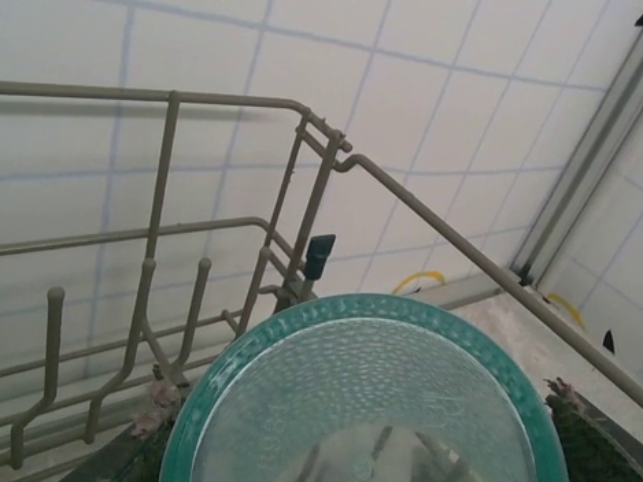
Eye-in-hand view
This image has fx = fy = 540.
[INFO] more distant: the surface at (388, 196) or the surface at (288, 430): The surface at (388, 196)
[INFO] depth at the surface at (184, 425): 77 mm
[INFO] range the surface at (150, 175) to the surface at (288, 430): 215 mm
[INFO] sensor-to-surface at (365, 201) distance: 377 mm
